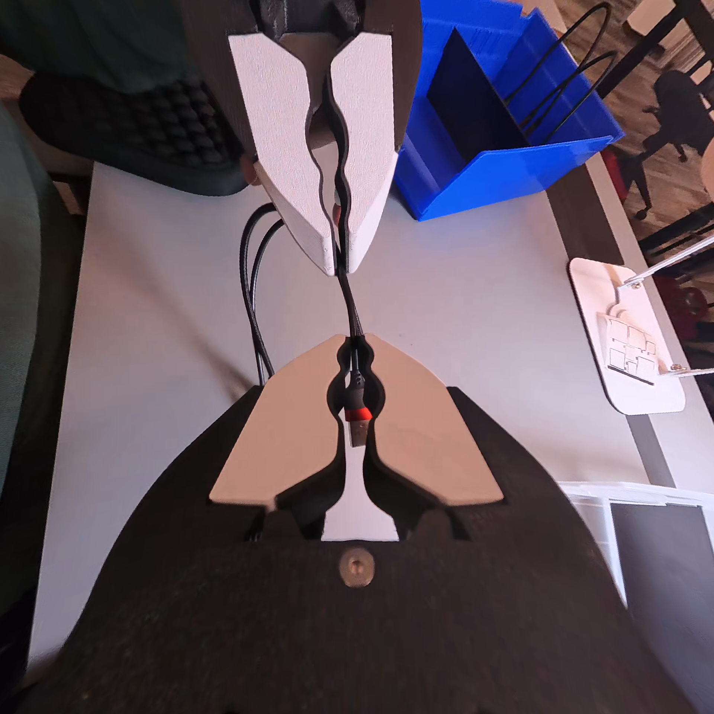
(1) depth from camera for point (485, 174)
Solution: 29.8 cm
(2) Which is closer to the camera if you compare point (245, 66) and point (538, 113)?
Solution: point (245, 66)
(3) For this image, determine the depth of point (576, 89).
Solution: 39.4 cm
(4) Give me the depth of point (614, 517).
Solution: 31.3 cm
